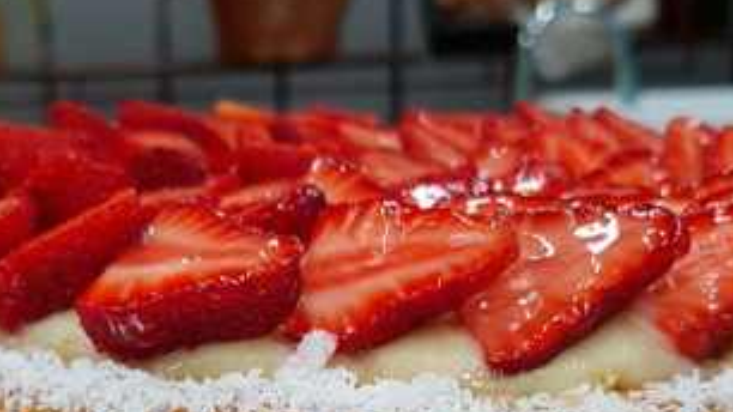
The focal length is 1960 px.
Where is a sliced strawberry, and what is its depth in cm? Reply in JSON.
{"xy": [190, 286], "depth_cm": 30.3}
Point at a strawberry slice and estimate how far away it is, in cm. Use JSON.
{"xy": [394, 269], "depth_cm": 30.5}
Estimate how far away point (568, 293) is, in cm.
30.2
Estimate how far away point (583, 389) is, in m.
0.30
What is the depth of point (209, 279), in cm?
30.4
